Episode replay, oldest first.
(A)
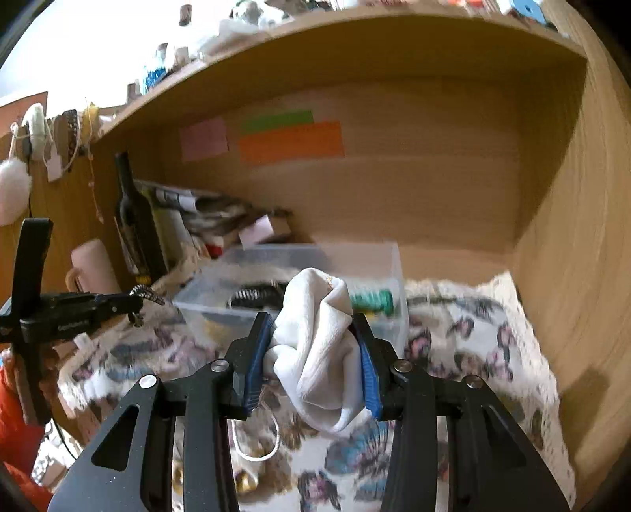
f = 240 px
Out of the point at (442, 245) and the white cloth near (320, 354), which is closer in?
The white cloth near (320, 354) is closer to the camera.
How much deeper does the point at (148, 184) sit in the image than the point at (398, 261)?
Around 0.121 meters deeper.
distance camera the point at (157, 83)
0.203 meters from the camera.
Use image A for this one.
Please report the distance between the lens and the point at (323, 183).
0.417 meters from the camera.
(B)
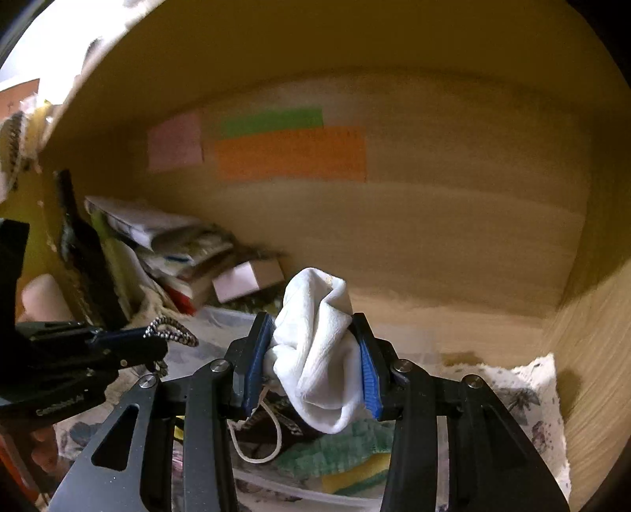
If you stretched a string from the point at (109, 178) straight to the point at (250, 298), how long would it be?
My estimate is 0.390 meters.
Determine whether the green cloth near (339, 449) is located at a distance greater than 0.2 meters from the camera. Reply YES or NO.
NO
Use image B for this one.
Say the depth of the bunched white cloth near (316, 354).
Looks like 0.083 meters.
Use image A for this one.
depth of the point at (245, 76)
About 0.236 meters from the camera.
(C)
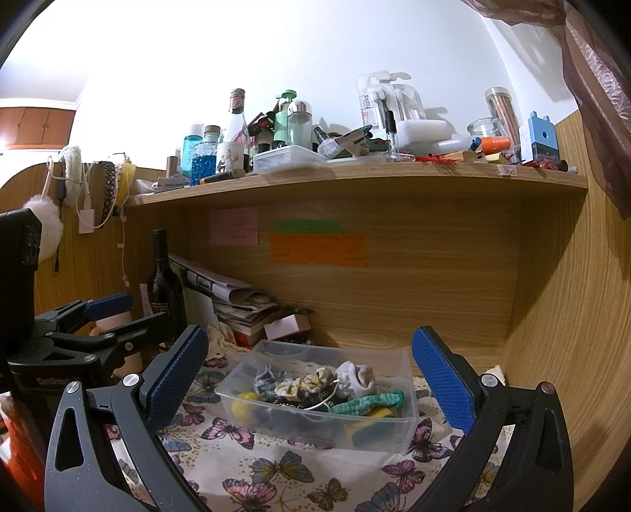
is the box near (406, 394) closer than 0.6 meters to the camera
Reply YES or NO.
YES
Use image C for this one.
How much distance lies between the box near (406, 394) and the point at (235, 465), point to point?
Looks like 0.238 meters.
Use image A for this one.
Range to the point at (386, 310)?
It's about 0.237 meters away.
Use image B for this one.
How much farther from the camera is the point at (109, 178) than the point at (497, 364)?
It's 0.057 meters farther away.
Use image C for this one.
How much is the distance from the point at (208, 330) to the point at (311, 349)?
Close to 0.227 meters.
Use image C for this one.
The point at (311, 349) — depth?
It's 0.397 meters away.
